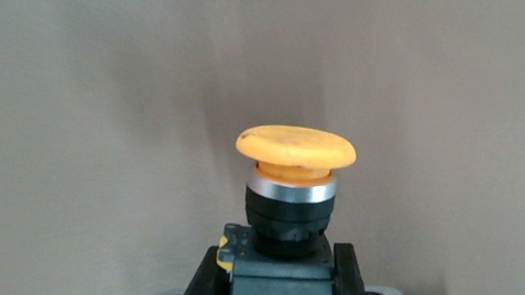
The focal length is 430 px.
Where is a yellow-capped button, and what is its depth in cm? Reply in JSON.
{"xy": [294, 154], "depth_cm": 12.6}
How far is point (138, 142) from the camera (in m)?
0.186
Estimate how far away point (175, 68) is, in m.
0.185
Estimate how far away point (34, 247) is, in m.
0.182
